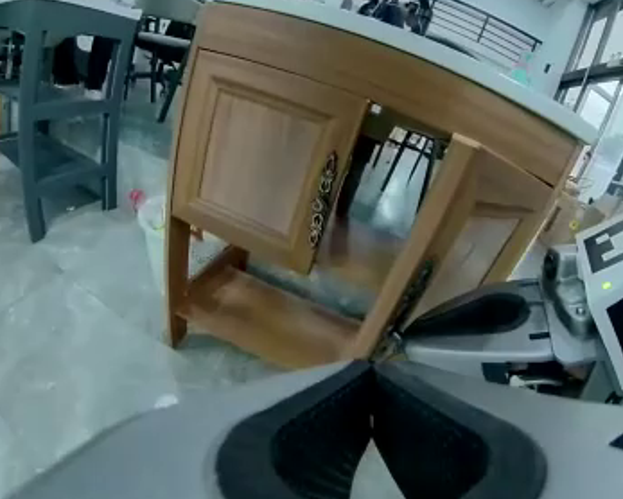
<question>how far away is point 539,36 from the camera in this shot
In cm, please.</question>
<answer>341.8</answer>
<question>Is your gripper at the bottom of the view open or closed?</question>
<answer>It's closed, with its fingertips together.</answer>
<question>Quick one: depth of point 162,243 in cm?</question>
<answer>67.1</answer>
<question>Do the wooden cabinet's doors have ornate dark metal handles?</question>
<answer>Yes, they do.</answer>
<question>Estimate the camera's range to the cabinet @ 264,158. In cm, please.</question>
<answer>38.8</answer>
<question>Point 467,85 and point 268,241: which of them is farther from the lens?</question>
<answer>point 268,241</answer>
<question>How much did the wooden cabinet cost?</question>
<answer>Can't tell from the photo.</answer>
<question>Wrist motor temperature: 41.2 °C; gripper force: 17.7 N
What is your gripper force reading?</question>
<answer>My gripper force reading is 17.7 N.</answer>
